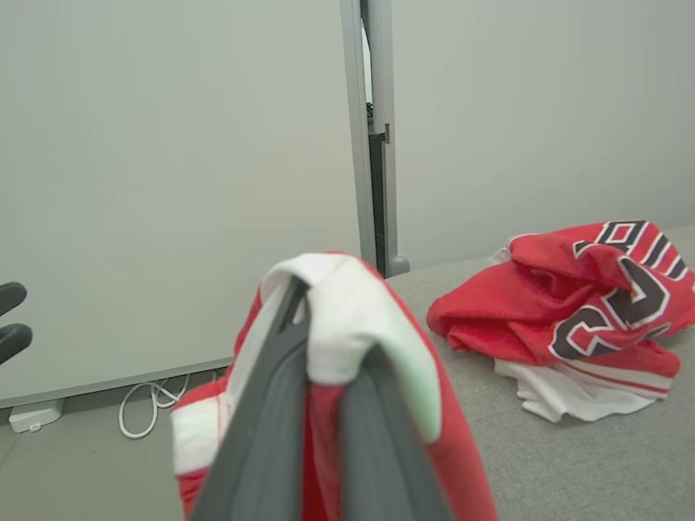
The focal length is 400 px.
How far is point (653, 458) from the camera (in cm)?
22.8
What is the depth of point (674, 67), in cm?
71.0
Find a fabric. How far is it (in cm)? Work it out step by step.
Pixel: (592, 289)
Opposite edges: (515, 378), (673, 246)
Apparent span = sqrt((673 - 515)**2 + (378 - 246)**2) = 206 px
Real span ~ 13.2 cm
Distance = focal length * real span / apparent span = 400 * 13.2 / 206 = 25.6 cm
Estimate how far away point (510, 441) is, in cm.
26.0
